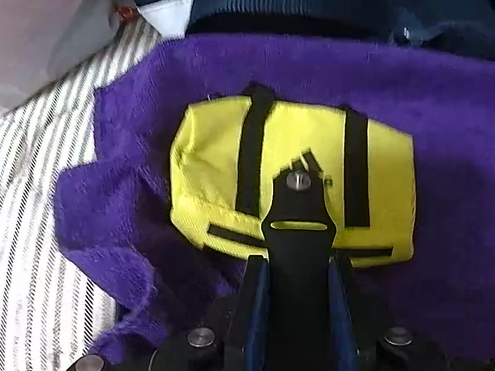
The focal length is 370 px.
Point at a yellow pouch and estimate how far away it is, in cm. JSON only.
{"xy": [231, 145], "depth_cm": 15.7}
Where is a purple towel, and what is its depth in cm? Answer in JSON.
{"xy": [486, 285], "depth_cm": 16.1}
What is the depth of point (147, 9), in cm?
19.9
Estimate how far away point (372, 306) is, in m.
0.090
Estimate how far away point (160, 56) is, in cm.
17.3
